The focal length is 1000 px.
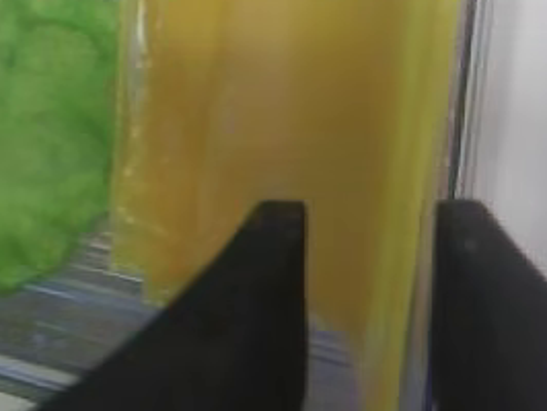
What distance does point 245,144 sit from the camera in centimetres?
21.2

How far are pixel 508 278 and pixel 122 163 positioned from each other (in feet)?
0.49

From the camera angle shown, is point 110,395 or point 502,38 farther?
point 502,38

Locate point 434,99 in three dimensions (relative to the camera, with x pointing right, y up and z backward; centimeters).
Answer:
(2.8, 1.8, -17.0)

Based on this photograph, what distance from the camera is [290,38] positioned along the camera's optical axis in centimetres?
20.0

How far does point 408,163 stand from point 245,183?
5.0 centimetres

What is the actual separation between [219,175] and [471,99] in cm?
5.9

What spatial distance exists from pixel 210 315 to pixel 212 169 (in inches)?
5.07

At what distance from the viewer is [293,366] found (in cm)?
11.0

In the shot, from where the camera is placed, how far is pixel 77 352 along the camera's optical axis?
262mm

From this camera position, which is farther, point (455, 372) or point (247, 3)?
point (247, 3)

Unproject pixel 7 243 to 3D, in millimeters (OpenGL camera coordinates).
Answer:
(-64, -8, -255)

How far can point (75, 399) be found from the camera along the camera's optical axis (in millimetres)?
78

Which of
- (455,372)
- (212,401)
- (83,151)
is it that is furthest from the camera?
(83,151)

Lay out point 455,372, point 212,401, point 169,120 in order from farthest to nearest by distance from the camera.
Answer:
1. point 169,120
2. point 455,372
3. point 212,401

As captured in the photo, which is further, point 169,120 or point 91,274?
point 91,274

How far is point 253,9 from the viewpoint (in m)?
0.21

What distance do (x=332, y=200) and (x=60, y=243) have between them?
0.281 feet

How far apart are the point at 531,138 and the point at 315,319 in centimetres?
6.5

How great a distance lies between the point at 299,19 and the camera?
7.80 inches

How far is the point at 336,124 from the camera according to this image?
19.1 cm

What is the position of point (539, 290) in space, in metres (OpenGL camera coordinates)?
(0.025, -0.008, -0.094)

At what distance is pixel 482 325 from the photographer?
0.289 feet
